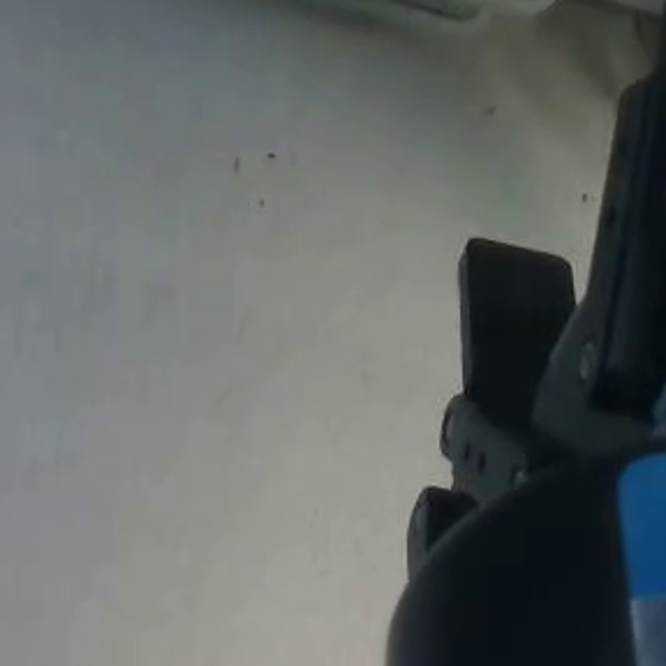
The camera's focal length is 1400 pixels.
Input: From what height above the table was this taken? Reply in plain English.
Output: The camera is at 51.2 centimetres.
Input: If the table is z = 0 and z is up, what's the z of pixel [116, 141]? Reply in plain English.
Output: Its height is 0.0 centimetres.
